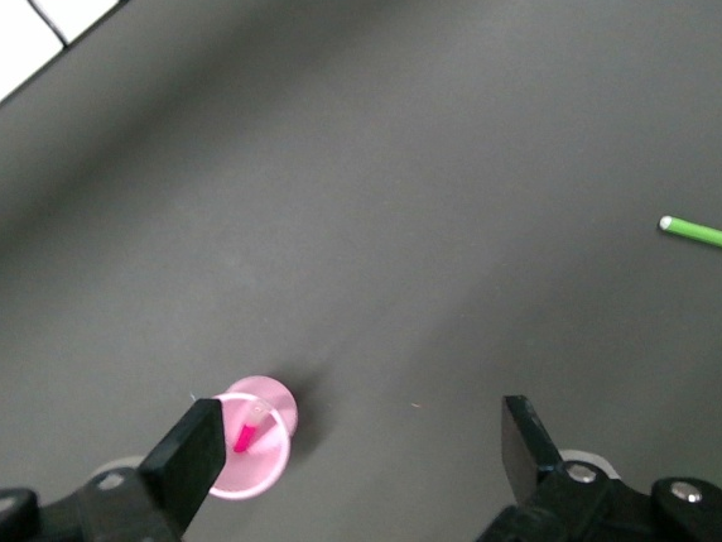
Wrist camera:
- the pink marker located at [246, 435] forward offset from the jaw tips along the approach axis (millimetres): 310
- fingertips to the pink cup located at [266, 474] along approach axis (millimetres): 256
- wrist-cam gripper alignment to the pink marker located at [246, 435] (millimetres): 139 left, 157 down
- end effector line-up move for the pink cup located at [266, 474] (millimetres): 105 left, 166 down
